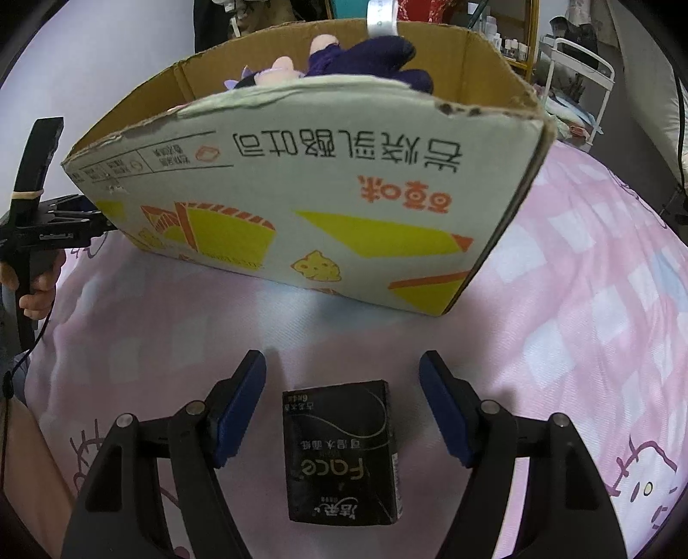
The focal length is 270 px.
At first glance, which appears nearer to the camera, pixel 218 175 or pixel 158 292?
pixel 218 175

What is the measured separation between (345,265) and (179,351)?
0.375 ft

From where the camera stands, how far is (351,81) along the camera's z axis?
0.040 m

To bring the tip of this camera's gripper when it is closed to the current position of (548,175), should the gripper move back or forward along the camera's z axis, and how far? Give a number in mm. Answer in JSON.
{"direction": "forward", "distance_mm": 43}

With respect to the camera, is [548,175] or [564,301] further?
[548,175]

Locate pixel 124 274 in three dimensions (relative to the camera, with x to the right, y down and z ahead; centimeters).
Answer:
(-18.8, -0.9, 17.2)

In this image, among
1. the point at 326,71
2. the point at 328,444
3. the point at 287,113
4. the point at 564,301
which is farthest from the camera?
the point at 564,301

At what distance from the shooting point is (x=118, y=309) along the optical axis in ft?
0.515

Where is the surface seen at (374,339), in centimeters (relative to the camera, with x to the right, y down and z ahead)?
(1.6, 2.7, 12.8)

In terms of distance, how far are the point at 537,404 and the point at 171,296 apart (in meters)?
0.231

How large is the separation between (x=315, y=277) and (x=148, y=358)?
126mm

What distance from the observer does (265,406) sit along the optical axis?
0.386ft

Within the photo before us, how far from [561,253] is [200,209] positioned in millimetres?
212

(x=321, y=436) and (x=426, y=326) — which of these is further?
(x=426, y=326)

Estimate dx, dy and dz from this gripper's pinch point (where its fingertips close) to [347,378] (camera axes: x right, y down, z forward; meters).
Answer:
(0.001, 0.008, -0.009)

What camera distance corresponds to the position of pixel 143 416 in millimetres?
116

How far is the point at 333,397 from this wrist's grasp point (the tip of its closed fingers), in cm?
2.8

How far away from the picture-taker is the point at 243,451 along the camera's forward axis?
0.107 meters

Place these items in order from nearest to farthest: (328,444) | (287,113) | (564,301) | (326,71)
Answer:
(287,113) → (326,71) → (328,444) → (564,301)

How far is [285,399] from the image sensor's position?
110mm

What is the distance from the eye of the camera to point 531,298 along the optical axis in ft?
0.411

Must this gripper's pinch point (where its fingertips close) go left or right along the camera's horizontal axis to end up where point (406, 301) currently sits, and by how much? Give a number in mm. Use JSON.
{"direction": "right", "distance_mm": 29}

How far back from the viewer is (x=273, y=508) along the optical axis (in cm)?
9.2

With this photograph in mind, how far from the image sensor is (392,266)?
0.099 m

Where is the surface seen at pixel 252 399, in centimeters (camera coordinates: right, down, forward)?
(-3.4, 4.4, 9.0)

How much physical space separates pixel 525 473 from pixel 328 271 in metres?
0.143
